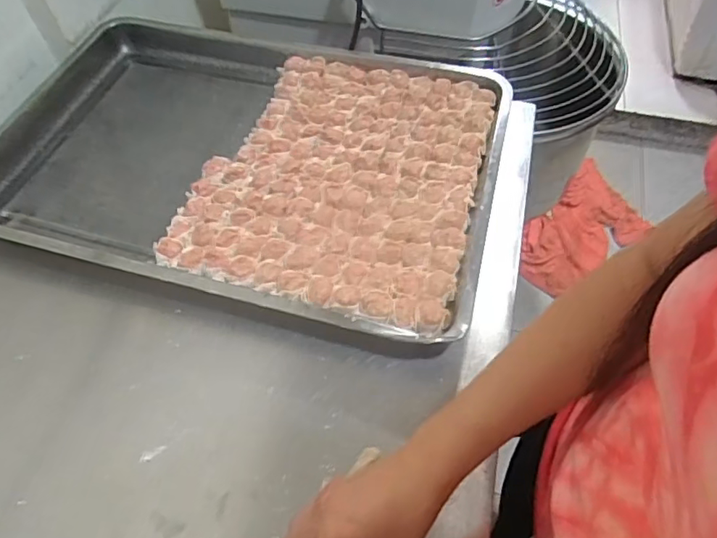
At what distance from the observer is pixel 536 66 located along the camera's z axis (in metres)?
0.855

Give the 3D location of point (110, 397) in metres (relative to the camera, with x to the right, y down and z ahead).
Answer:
(-0.228, 0.117, 0.499)

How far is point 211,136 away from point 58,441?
38.7cm

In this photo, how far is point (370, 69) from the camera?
678 millimetres

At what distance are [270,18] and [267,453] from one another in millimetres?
735

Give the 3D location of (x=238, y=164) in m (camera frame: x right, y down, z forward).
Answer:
(-0.138, -0.120, 0.609)

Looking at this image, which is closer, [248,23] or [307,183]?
[307,183]

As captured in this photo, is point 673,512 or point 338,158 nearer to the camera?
point 673,512

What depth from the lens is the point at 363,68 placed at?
68.2 cm

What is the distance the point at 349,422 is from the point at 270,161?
30.3 cm

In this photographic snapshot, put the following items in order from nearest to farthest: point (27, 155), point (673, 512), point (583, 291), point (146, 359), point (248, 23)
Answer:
point (673, 512), point (583, 291), point (146, 359), point (27, 155), point (248, 23)

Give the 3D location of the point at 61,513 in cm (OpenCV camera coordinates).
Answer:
(-24.2, 19.9, 45.0)

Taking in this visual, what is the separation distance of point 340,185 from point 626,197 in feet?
4.132

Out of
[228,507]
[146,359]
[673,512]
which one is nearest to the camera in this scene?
[673,512]

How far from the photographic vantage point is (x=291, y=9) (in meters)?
0.880

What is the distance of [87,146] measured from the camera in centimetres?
68.3

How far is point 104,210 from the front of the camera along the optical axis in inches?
24.26

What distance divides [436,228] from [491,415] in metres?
0.223

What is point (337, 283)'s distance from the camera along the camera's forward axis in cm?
52.5

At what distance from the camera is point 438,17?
2.740 ft

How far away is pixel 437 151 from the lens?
0.608 meters

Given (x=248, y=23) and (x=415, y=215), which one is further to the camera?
(x=248, y=23)

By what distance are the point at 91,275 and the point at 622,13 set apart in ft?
6.574
